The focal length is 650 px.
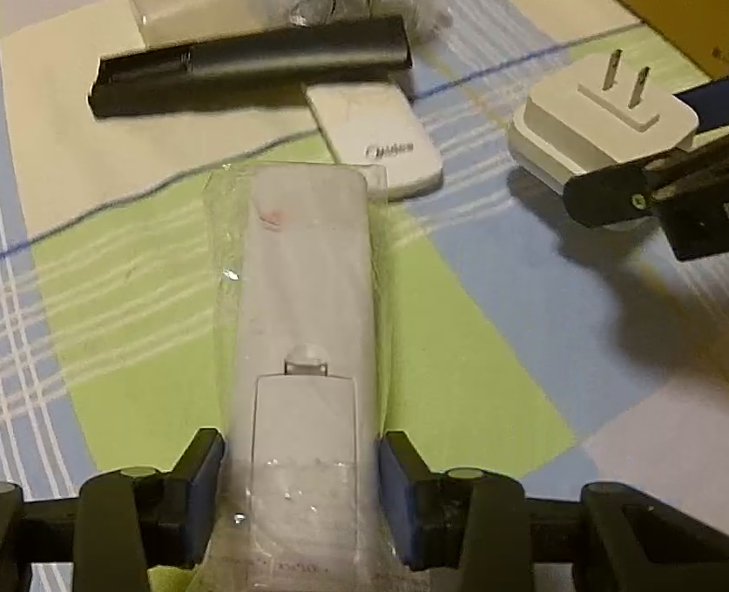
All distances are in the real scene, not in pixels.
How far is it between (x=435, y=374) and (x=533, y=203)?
0.300ft

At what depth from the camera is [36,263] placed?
23.8cm

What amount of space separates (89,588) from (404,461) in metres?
0.07

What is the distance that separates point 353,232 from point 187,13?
180mm

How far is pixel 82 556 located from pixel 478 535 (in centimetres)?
5.3

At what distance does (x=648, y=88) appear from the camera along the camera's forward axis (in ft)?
0.75

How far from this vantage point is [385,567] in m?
0.14

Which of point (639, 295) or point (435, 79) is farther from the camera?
point (435, 79)

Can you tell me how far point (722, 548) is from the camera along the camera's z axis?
0.244 ft

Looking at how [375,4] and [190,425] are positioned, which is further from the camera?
[375,4]

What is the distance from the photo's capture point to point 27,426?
0.660 feet

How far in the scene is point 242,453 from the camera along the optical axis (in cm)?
14.5

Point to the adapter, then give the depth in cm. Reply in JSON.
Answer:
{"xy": [599, 124], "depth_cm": 21.7}

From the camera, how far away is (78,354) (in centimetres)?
21.8

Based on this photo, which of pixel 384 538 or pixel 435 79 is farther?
pixel 435 79

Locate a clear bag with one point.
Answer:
(307, 290)

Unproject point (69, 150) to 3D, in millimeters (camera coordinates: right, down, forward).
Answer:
(-135, -68, 272)

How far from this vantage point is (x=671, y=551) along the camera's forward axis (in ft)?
0.27

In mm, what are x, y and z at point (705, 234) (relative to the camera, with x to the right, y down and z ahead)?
(87, -15, 148)
